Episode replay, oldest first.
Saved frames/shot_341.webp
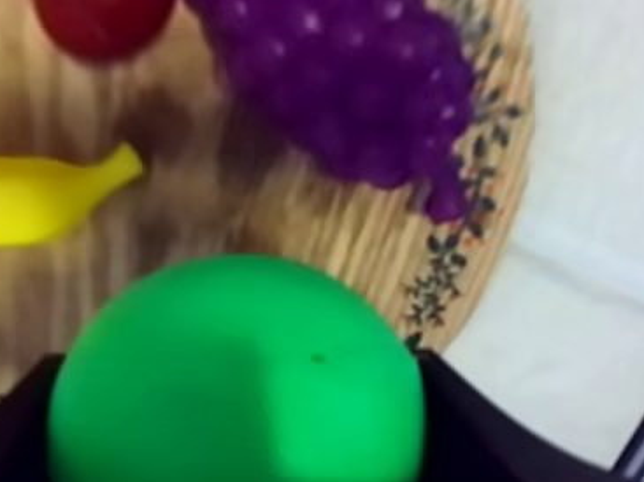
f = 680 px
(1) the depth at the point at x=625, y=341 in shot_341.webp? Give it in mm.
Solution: 317 millimeters
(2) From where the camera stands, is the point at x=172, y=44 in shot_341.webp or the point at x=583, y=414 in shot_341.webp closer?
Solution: the point at x=172, y=44 in shot_341.webp
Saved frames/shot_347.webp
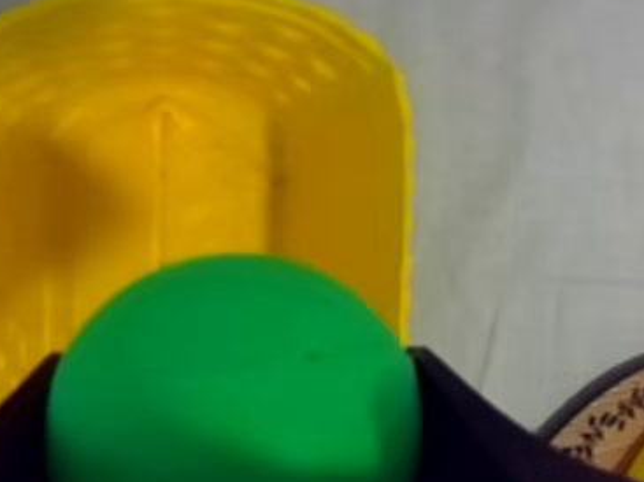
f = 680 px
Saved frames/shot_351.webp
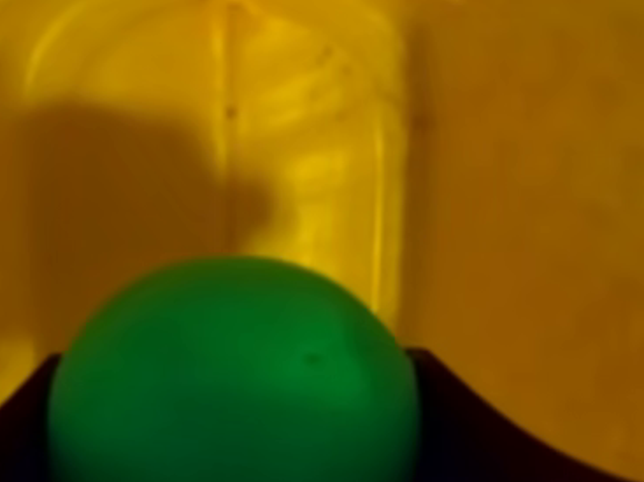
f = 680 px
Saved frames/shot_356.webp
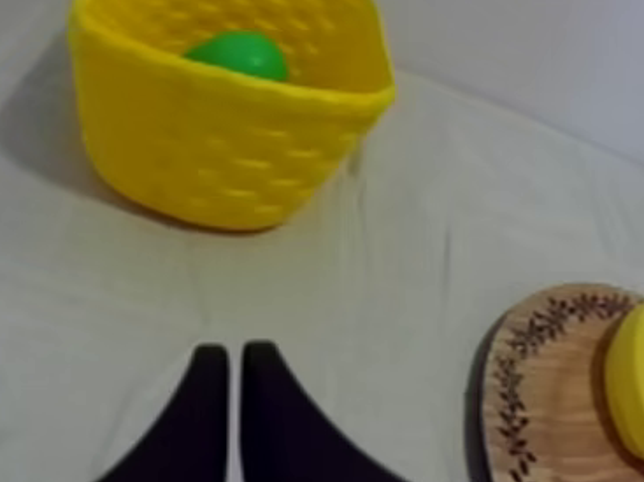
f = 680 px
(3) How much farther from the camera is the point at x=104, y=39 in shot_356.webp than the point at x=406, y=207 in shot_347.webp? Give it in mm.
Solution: 68 millimeters
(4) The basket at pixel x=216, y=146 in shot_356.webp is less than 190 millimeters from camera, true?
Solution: no
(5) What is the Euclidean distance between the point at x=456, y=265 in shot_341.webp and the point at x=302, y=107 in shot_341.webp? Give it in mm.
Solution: 101 millimeters
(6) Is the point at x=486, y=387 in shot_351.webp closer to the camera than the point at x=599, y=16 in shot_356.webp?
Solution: yes
